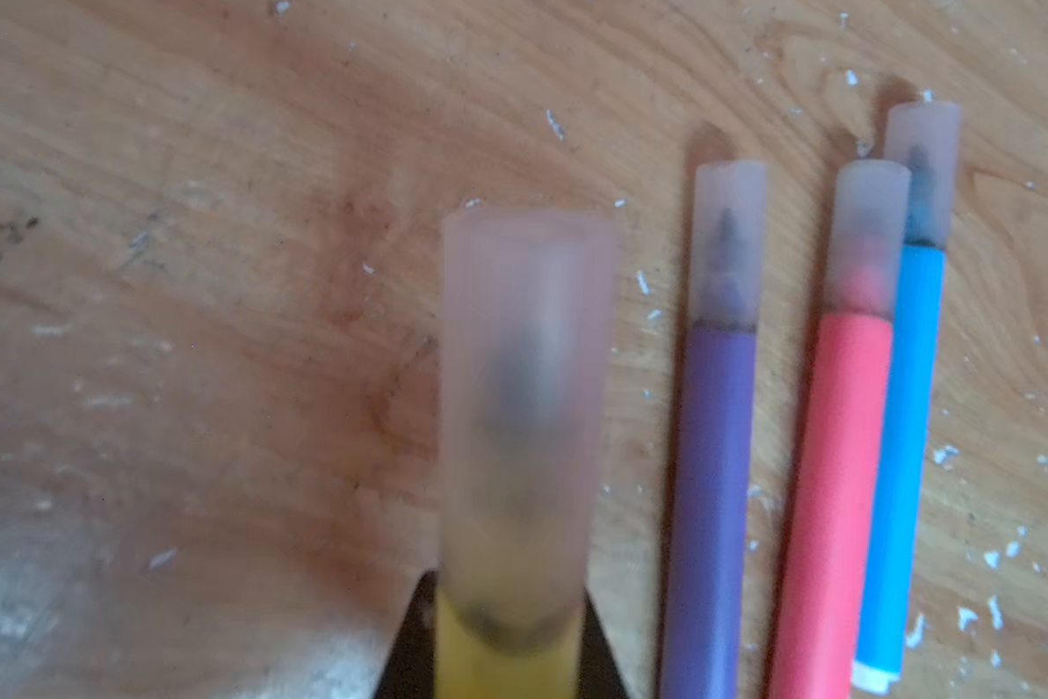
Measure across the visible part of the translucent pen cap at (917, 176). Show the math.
Real span ≈ 3.4 cm
Endpoints: (910, 242), (926, 103)
Span in pixels = sqrt((926 - 910)^2 + (242 - 103)^2) = 140 px
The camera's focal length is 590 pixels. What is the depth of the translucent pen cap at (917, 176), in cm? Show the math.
Distance from the camera = focal length * real span / span in pixels = 590 * 3.4 / 140 = 14.3 cm
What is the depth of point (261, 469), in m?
0.114
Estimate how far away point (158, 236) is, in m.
0.110
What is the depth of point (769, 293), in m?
0.147
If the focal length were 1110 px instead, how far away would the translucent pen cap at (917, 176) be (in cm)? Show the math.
Distance from the camera = focal length * real span / span in pixels = 1110 * 3.4 / 140 = 27.0 cm
